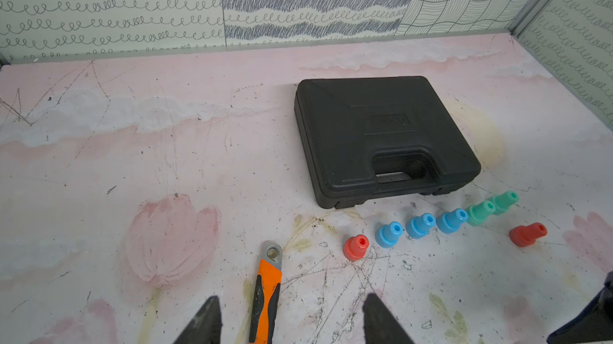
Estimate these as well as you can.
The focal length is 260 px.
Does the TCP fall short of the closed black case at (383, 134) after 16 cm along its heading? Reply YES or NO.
YES

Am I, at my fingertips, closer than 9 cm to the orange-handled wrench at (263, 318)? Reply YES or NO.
NO

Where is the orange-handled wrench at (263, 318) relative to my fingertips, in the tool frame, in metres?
left 0.030 m, then down 0.174 m, then forward 0.114 m

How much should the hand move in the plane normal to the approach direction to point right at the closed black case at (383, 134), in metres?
right 0.127 m, then down 0.041 m

